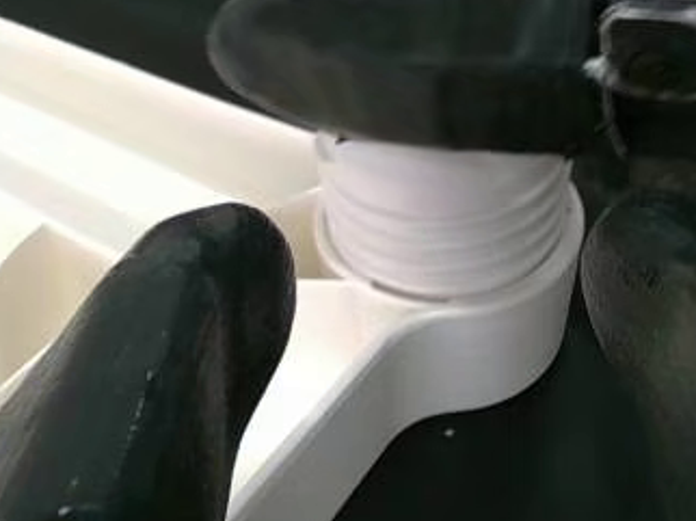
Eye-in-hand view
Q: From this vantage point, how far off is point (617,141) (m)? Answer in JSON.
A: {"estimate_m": 0.117}
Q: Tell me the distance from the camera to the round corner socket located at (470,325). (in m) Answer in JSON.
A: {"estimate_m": 0.175}
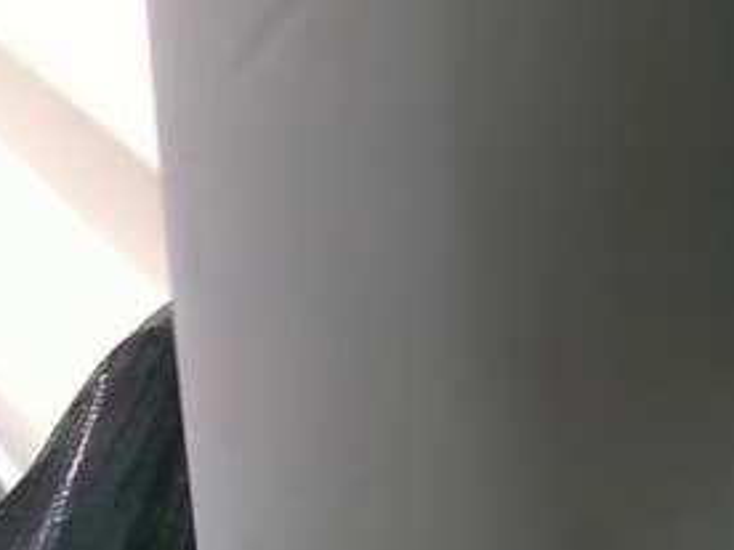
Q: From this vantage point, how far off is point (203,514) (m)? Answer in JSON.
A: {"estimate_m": 0.062}
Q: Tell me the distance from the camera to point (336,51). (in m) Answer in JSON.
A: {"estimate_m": 0.054}
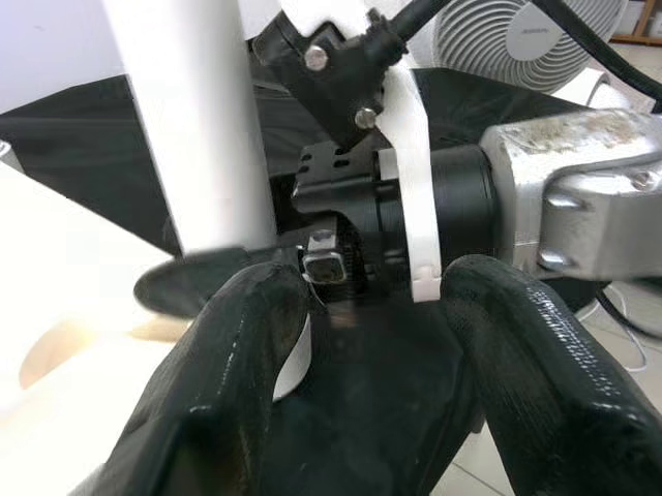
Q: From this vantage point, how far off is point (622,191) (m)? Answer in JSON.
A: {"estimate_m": 0.112}
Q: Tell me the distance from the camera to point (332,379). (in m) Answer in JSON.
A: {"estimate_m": 0.194}
